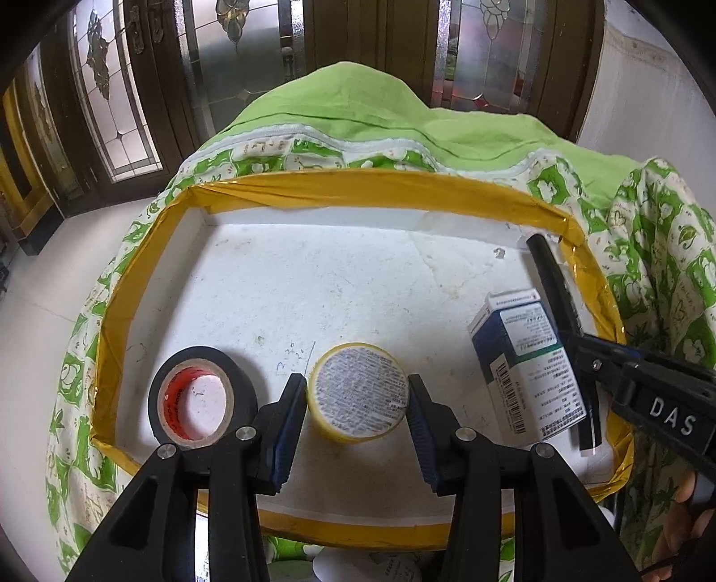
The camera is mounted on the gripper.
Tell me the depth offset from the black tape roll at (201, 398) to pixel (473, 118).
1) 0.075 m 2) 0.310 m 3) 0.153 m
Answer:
3
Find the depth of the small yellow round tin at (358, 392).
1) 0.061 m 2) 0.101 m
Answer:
2
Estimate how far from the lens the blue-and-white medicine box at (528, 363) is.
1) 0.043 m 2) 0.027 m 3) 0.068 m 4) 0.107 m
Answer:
4
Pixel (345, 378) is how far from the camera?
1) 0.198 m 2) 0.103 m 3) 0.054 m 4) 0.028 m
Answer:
2
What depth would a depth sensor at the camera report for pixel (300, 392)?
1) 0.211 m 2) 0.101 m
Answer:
2
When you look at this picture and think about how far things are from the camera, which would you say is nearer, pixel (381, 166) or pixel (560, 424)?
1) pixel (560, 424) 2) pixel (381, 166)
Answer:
1
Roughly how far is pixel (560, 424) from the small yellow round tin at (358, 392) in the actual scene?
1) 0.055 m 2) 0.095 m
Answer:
2
